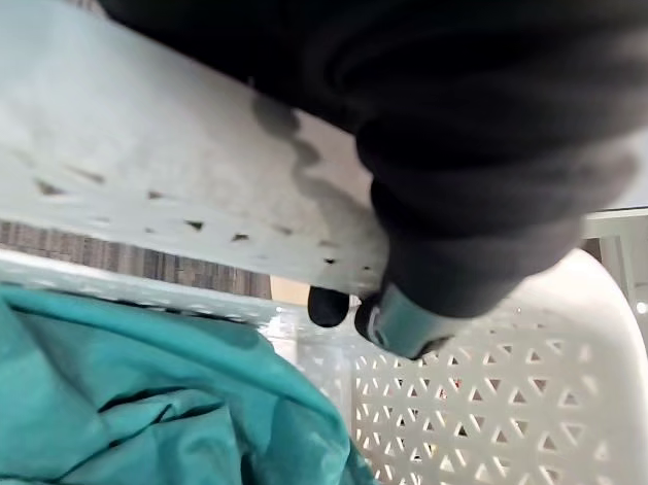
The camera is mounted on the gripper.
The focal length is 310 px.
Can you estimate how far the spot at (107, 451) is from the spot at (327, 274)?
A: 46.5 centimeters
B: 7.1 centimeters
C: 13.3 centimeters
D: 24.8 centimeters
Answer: C: 13.3 centimeters
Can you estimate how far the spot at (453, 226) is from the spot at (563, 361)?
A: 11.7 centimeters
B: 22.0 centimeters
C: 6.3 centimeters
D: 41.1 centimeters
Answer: A: 11.7 centimeters
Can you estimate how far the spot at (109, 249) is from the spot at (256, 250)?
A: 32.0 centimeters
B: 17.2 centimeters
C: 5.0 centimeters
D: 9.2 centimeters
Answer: D: 9.2 centimeters
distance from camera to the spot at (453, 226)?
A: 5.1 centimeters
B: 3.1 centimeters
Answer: A: 5.1 centimeters
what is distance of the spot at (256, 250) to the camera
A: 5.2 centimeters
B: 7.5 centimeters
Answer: B: 7.5 centimeters
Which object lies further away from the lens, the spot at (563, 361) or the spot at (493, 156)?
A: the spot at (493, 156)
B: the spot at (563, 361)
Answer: B: the spot at (563, 361)
